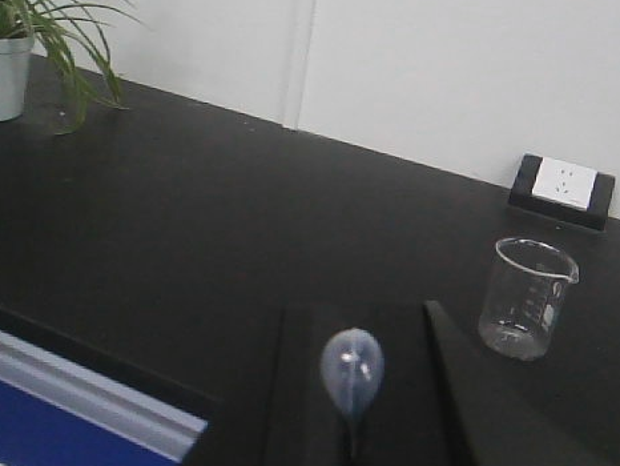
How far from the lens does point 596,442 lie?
21.83 inches

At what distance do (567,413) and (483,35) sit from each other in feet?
2.222

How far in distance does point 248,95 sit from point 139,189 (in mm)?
450

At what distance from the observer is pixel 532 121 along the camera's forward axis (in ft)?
3.507

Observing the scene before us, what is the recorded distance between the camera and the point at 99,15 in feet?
4.447

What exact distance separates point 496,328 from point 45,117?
805 mm

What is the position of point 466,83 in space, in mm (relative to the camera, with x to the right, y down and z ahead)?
(266, -255, 1092)

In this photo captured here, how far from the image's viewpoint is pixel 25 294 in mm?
643

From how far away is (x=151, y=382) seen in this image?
22.49 inches

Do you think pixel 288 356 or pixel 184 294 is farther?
pixel 184 294

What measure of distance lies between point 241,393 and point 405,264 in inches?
28.47

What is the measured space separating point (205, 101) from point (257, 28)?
19.3 centimetres

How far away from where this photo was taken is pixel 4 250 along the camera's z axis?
708mm

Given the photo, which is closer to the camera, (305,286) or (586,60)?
(305,286)

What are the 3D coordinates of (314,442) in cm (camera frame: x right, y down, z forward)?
(0.1, 2.6, 8.4)

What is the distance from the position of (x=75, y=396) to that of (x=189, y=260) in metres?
0.188

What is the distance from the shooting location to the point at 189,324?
63.6 centimetres

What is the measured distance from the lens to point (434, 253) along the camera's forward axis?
84.6 cm

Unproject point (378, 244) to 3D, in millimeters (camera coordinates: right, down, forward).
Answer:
(88, 15, 845)

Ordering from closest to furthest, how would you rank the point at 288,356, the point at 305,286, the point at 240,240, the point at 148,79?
the point at 288,356 < the point at 305,286 < the point at 240,240 < the point at 148,79

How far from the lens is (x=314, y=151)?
115.0 cm

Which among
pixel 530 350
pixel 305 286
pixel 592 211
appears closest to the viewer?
pixel 530 350

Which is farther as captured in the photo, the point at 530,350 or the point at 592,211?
the point at 592,211
